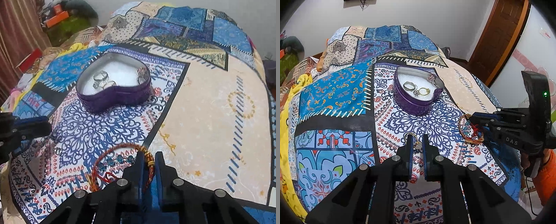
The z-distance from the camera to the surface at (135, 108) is 177 millimeters.
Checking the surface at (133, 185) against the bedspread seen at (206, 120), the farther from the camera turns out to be the bedspread seen at (206, 120).
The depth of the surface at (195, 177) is 115 millimeters.
